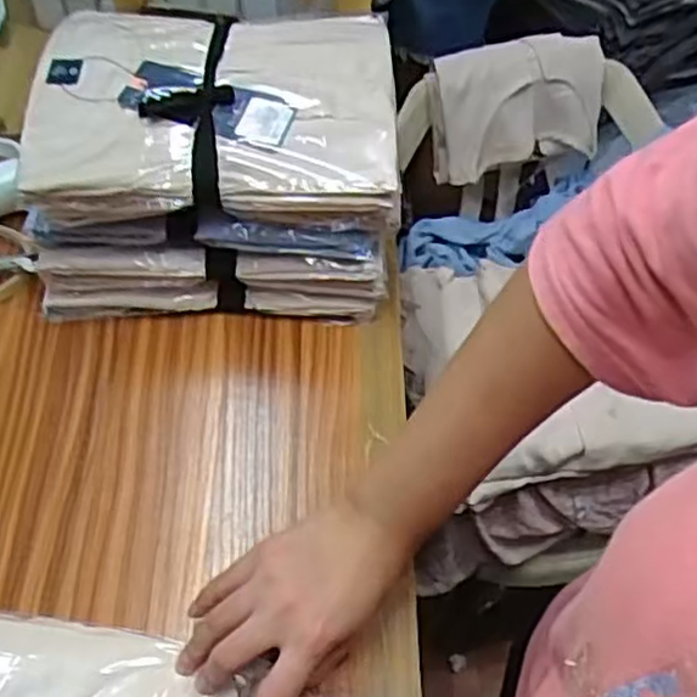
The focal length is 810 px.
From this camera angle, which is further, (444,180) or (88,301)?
(444,180)

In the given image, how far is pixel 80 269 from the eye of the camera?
599mm

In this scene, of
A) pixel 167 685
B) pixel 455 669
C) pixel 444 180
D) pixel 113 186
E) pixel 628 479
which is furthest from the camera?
pixel 455 669

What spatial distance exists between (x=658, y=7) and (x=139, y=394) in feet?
4.479

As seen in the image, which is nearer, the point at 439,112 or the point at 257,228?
the point at 257,228

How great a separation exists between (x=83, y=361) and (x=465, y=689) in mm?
969

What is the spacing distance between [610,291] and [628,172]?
0.175 feet

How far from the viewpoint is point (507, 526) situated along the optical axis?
0.940 metres

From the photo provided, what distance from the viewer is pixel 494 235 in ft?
3.646

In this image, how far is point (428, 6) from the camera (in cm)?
129.2

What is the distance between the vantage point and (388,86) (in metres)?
0.591

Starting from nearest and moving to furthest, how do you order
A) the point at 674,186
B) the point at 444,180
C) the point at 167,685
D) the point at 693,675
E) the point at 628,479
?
the point at 693,675 < the point at 674,186 < the point at 167,685 < the point at 628,479 < the point at 444,180

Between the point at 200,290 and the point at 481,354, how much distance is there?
0.271 m

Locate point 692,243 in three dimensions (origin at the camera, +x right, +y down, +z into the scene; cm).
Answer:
(13.8, -4.2, 32.9)

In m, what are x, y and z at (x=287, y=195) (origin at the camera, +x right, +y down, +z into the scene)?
(-0.041, -0.103, 0.555)

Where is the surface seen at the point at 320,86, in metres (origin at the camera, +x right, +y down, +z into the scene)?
(-0.020, -0.183, 0.577)

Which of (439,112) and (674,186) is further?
(439,112)

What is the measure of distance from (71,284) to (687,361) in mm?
432

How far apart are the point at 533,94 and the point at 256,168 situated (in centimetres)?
57.5

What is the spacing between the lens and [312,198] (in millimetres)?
557

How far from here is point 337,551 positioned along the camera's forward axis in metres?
0.443

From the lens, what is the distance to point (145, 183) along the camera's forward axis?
21.70 inches

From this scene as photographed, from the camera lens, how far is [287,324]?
635 millimetres
